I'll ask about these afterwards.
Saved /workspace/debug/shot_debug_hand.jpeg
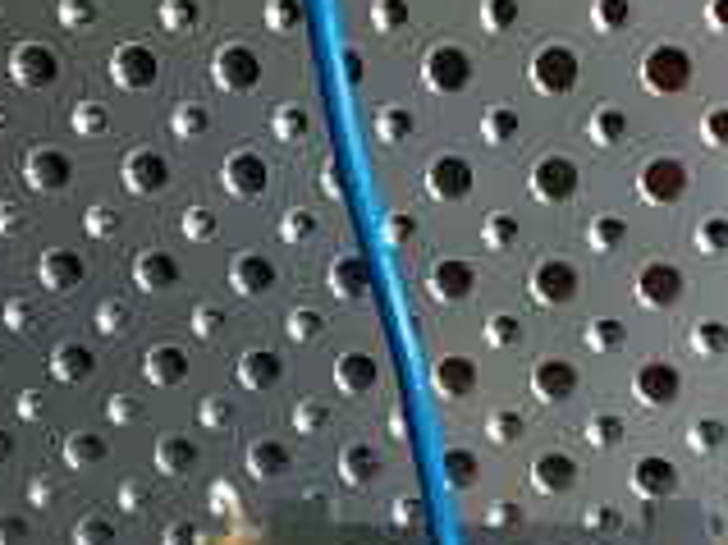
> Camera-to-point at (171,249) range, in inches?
About 11.0 inches
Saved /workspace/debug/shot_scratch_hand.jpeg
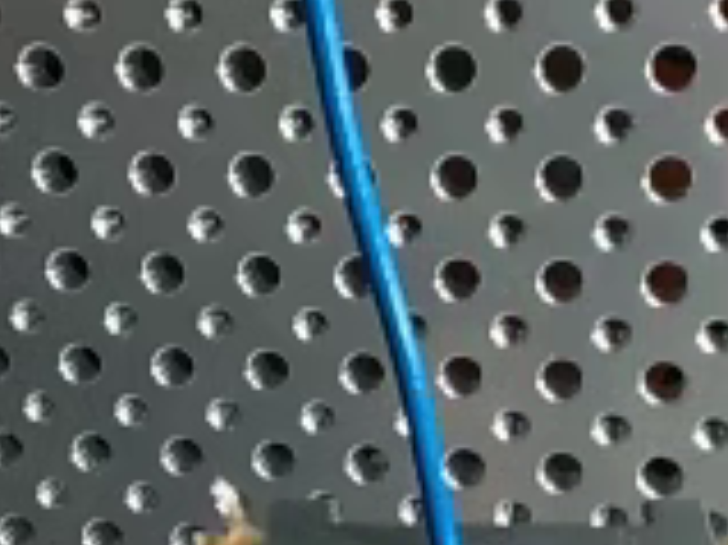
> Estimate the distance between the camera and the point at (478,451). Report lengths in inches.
About 10.9 inches
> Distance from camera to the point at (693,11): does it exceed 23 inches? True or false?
False
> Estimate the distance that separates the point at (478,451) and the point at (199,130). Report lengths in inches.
About 3.3 inches
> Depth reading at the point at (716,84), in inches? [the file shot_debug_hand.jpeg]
About 9.7 inches
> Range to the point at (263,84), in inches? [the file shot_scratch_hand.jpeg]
About 10.5 inches
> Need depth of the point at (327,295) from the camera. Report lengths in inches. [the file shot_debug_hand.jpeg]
About 10.8 inches
